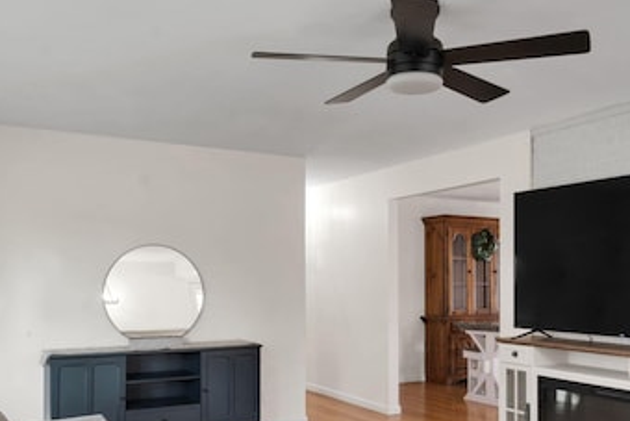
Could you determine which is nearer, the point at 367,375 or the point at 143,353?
the point at 143,353

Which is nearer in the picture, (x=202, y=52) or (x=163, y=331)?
(x=202, y=52)

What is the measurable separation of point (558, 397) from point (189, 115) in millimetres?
3123

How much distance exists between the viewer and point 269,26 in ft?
9.46

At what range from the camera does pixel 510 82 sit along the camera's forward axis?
142 inches

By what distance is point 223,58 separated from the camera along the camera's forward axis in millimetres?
3296

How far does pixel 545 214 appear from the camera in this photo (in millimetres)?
4209

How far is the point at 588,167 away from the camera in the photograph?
422cm

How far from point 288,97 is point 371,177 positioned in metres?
2.70

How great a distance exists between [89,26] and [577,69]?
247 centimetres

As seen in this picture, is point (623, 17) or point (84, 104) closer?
point (623, 17)

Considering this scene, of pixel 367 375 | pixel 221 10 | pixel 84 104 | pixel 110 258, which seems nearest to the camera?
pixel 221 10

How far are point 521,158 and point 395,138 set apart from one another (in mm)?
970

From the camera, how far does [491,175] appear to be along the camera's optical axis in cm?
497

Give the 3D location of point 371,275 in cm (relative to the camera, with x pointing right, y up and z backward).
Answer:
(59, -68, -639)

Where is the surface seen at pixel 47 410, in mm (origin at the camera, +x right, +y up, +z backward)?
(-1954, -1464, -4408)

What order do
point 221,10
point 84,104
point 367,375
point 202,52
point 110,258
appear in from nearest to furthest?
point 221,10 → point 202,52 → point 84,104 → point 110,258 → point 367,375

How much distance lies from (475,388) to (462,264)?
196 cm

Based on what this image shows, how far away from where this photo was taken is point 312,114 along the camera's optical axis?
14.2ft

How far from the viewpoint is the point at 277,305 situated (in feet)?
18.5

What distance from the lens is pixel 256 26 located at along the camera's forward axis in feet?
9.48

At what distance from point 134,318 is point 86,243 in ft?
2.32

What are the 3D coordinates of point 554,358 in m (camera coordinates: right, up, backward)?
(1.64, -1.01, -4.13)
